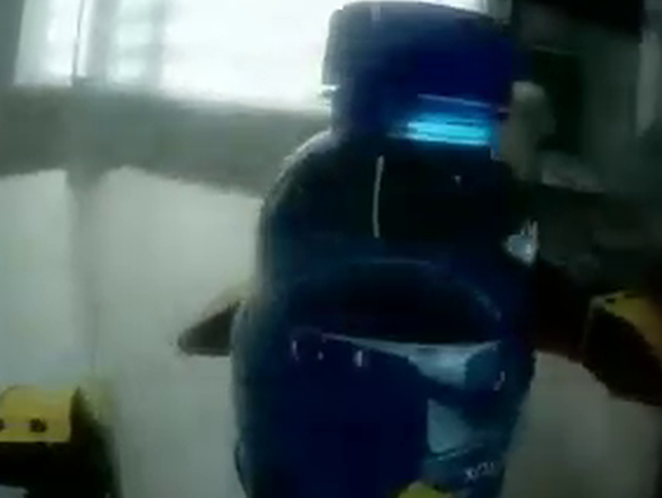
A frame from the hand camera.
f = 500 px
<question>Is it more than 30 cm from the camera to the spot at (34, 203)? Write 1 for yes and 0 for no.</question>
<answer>1</answer>
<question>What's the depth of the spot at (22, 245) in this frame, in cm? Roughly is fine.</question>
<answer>Depth: 54 cm.</answer>
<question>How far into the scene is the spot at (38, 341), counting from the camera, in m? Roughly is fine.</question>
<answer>About 0.35 m from the camera.</answer>
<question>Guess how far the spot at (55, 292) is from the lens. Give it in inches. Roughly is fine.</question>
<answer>Its depth is about 17 in.</answer>
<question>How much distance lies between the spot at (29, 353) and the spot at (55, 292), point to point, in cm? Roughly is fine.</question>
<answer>They're about 12 cm apart.</answer>
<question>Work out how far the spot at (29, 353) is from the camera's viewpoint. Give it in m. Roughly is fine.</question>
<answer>It's about 0.33 m away.</answer>
